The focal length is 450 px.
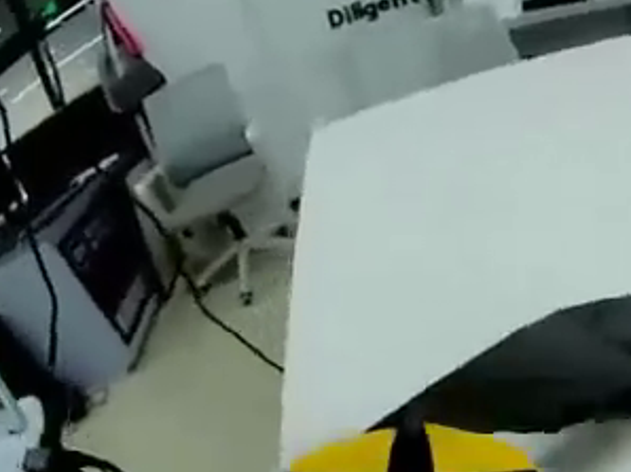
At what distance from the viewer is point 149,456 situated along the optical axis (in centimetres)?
136.7

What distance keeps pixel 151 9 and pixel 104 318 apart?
1.534 metres

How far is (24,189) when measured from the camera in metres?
2.883

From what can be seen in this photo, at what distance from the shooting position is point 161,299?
2.194 metres

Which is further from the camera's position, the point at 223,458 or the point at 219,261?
the point at 219,261

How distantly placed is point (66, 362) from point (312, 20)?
2.147 m

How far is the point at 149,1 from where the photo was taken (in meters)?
2.026

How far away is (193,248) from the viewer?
2.288 metres

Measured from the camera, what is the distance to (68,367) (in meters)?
1.757

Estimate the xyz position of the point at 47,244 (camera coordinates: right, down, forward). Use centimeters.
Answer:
(-105.0, 3.5, 152.1)

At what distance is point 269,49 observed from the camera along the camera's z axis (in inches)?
93.81

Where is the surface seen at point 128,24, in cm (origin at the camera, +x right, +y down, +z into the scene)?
(-105.3, -110.1, 207.4)

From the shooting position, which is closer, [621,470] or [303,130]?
[621,470]

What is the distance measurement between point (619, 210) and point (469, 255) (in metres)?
0.151

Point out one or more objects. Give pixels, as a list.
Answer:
- dark grey sleeve [625,346]

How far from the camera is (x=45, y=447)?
0.621 ft

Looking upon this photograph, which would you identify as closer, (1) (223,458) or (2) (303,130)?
(1) (223,458)

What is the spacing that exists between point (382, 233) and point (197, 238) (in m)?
1.896
